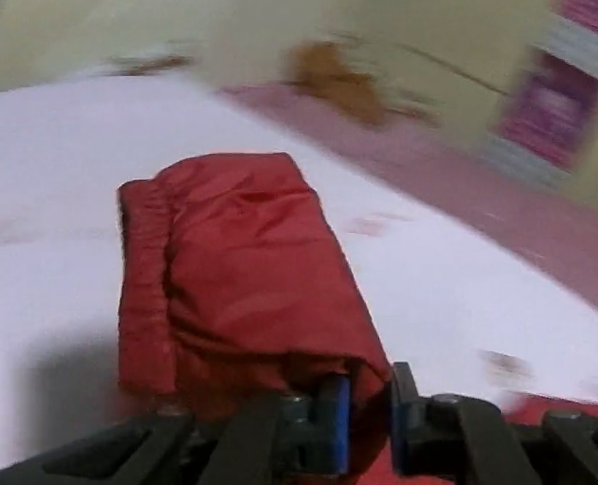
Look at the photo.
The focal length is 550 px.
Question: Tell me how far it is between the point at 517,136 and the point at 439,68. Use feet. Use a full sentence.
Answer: The actual distance between the point at 517,136 and the point at 439,68 is close to 1.6 feet.

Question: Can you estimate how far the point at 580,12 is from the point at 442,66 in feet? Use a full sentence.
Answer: The point at 442,66 and the point at 580,12 are 2.3 feet apart.

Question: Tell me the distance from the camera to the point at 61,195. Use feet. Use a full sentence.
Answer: The camera is separated from the point at 61,195 by 1.4 feet.

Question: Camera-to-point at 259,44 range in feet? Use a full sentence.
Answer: In this image, the depth of the point at 259,44 is roughly 4.9 feet.

